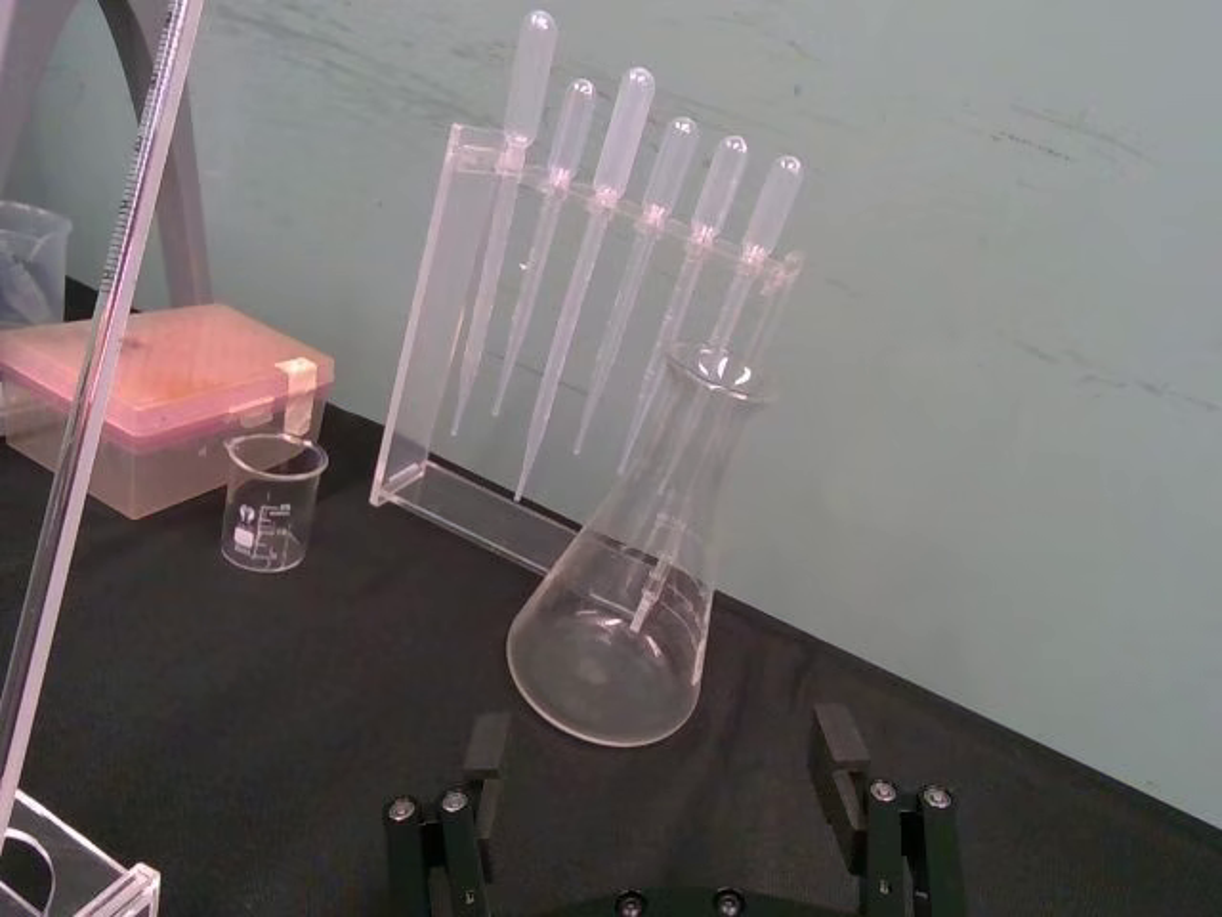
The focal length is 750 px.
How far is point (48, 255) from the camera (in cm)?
39.4
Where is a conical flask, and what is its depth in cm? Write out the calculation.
Pixel: (604, 650)
Opposite edges: (585, 738), (682, 345)
Apparent span = sqrt((682 - 585)^2 + (738 - 345)^2) = 405 px
Actual span: about 15.7 cm
Distance = focal length * actual span / apparent span = 750 * 15.7 / 405 = 29.1 cm
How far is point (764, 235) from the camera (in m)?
0.312
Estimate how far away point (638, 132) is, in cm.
31.7
